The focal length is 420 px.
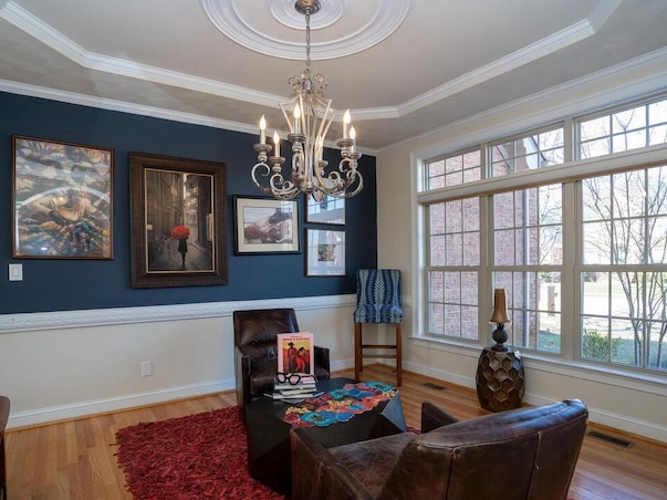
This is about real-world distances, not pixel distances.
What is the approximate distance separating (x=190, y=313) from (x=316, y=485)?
268 cm

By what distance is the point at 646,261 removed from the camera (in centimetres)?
297

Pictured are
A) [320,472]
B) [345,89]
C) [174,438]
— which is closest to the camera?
[320,472]

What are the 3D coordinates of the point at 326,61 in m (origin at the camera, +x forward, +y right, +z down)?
(3.05, -0.05, -1.38)

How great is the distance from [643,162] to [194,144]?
364cm

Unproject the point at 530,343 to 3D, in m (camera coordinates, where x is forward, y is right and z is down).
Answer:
(3.66, 1.73, 0.82)

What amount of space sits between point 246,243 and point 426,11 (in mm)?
2597

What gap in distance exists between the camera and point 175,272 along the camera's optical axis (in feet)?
12.4

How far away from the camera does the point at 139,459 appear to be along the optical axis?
8.55ft

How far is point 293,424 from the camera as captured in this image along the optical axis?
2139 millimetres

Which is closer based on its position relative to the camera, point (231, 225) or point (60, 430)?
point (60, 430)

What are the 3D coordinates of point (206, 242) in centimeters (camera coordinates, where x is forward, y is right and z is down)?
(395, -121, -7)

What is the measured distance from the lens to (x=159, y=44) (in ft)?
9.18

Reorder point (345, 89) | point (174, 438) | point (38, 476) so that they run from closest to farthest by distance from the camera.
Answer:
point (38, 476) < point (174, 438) < point (345, 89)

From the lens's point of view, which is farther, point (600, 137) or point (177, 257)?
point (177, 257)

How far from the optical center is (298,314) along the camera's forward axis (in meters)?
4.48

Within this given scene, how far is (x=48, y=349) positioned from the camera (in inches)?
128

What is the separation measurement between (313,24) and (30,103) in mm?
2335

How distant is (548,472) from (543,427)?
0.17m

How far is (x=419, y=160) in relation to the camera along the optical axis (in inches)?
184

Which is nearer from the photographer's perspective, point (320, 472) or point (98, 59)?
point (320, 472)

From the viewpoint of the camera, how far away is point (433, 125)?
13.8 ft

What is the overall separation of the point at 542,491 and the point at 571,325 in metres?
2.55
